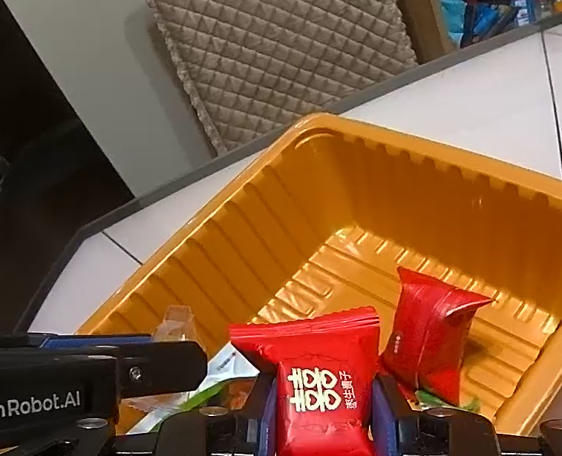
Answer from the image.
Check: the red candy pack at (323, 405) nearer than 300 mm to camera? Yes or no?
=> Yes.
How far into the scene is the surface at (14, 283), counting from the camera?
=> Approximately 1989 mm.
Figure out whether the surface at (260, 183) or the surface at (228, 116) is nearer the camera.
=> The surface at (260, 183).
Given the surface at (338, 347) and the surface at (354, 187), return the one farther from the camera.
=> The surface at (354, 187).
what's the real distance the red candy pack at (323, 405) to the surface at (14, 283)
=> Approximately 2146 mm.
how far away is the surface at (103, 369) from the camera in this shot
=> Approximately 139 mm.
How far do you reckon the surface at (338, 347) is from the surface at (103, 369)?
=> Approximately 64 mm.
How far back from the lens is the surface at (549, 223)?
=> Approximately 232 mm.
